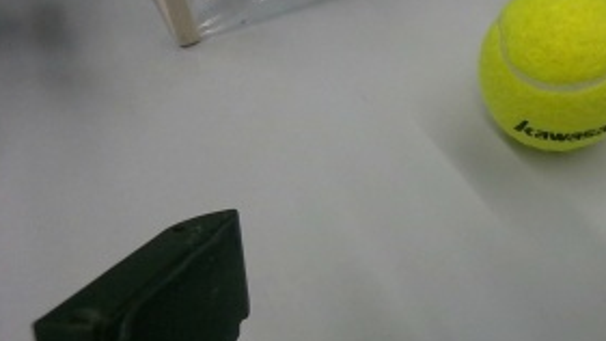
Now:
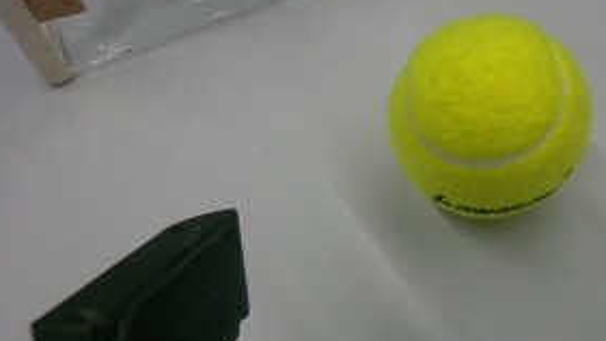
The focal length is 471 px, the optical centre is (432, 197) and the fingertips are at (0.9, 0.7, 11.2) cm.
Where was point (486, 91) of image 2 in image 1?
[571, 28]
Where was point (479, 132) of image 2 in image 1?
[565, 60]
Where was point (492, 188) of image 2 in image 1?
[571, 111]
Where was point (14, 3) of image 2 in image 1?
out of view
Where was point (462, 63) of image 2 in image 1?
[552, 8]
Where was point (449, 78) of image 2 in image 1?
[541, 19]
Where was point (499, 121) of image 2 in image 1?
[581, 52]
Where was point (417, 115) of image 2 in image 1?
[512, 49]
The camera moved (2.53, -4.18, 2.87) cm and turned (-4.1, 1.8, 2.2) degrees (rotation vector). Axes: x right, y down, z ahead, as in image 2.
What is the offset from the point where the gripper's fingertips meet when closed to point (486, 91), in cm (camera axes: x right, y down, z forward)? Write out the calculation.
Same point in image 1: (571, 28)
Lens distortion: small
Without the rotation = (571, 28) rotated by (4.1, -1.8, -2.2) degrees = (552, -15)
Disparity in y = -15 − 91 = -106 px
Pixels from centre = -15 − 197 = -212 px
Depth = (focal length × move down − pixels from centre × move ahead) / disparity = (471 × (-4.18) − (-212) × 2.87) / (-106) = (-1968.78 − (-608.44)) / (-106) = -1360.34 / (-106) = 12.8 cm
Right of the camera = (x − centre x) × depth / focal length = (486 − 432) × 12.8 / 471 = 1.5 cm
Down from the camera = (y − centre y) × depth / focal length = (91 − 197) × 12.8 / 471 = -2.9 cm
From the fingertips = (right, down, depth) − fingertips = (1.5, -2.9, 12.8) − (0.9, 0.7, 11.2) = (0.6, -3.6, 1.6) cm
Between the fingers? no
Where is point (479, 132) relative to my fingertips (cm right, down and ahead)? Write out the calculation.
Same point in image 1: (565, 60)
Lens distortion: small
Without the rotation = (565, 60) rotated by (4.1, -1.8, -2.2) degrees = (546, 19)
Disparity in y = 19 − 132 = -113 px
Pixels from centre = 19 − 197 = -178 px
Depth = (focal length × move down − pixels from centre × move ahead) / disparity = (471 × (-4.18) − (-178) × 2.87) / (-113) = (-1968.78 − (-510.86)) / (-113) = -1457.92 / (-113) = 12.9 cm
Right of the camera = (x − centre x) × depth / focal length = (479 − 432) × 12.9 / 471 = 1.3 cm
Down from the camera = (y − centre y) × depth / focal length = (132 − 197) × 12.9 / 471 = -1.8 cm
From the fingertips = (right, down, depth) − fingertips = (1.3, -1.8, 12.9) − (0.9, 0.7, 11.2) = (0.4, -2.5, 1.7) cm
Between the fingers? no
